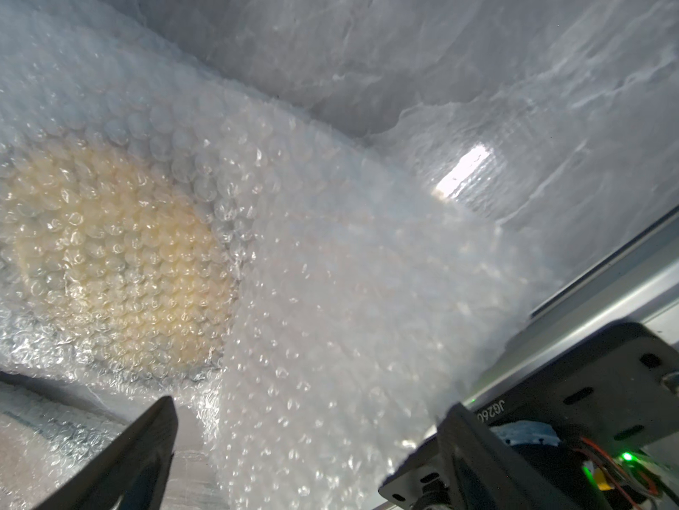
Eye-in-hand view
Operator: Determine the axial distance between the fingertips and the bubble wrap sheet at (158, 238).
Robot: 69mm
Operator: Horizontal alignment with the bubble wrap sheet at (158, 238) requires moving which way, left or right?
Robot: Left
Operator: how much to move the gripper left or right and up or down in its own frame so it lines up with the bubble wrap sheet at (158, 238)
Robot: Left by 77mm / up by 29mm
